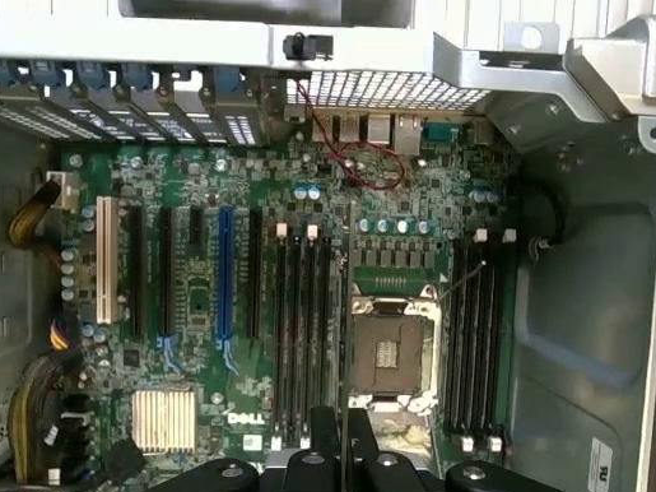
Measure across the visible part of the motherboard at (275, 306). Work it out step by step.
Actual size ≈ 26.4 cm
Edge pixels: (79, 327), (451, 288)
Apparent size = √((451 - 79)² + (327 - 288)²) = 374 px
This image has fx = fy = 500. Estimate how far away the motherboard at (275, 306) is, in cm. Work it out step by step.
Distance from the camera = focal length × actual size / apparent size = 500 × 26.4 / 374 = 35.3 cm
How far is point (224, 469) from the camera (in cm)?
10.4
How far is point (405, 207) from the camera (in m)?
0.353
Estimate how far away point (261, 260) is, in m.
0.353
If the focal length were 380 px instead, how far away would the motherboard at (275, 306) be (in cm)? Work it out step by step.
Distance from the camera = focal length × actual size / apparent size = 380 × 26.4 / 374 = 26.8 cm
